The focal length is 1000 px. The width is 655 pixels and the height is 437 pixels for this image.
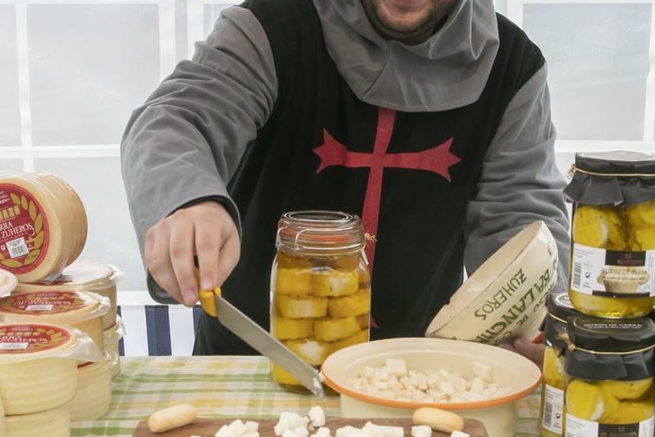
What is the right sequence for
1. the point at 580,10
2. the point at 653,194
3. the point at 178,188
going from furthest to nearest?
1. the point at 580,10
2. the point at 178,188
3. the point at 653,194

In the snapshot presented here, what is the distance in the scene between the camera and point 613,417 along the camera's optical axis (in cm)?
125

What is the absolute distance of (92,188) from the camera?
3714 mm

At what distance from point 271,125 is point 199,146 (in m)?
0.46

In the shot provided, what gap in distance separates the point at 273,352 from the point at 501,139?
3.38ft

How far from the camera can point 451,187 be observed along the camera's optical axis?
226 cm

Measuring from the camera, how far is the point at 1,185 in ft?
5.36

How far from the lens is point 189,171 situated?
161 cm

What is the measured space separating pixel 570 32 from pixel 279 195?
1.81 metres

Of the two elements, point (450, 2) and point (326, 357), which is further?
point (450, 2)

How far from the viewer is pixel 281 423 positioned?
1.22m

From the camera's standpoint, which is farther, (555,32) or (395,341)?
(555,32)

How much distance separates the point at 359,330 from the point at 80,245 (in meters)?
0.52

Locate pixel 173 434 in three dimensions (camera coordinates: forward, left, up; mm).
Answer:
(1206, 184, -259)

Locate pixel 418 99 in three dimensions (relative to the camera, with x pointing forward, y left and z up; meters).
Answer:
(2.17, -0.20, 0.26)

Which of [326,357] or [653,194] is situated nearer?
[653,194]

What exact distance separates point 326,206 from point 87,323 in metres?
0.83

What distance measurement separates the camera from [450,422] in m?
1.22

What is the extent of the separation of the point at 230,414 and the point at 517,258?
521 mm

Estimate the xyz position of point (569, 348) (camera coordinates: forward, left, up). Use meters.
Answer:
(1.27, -0.31, -0.17)

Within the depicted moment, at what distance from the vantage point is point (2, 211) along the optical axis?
1644 millimetres

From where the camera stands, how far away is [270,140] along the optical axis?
7.40 ft

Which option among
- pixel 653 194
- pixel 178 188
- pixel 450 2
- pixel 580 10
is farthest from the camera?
pixel 580 10
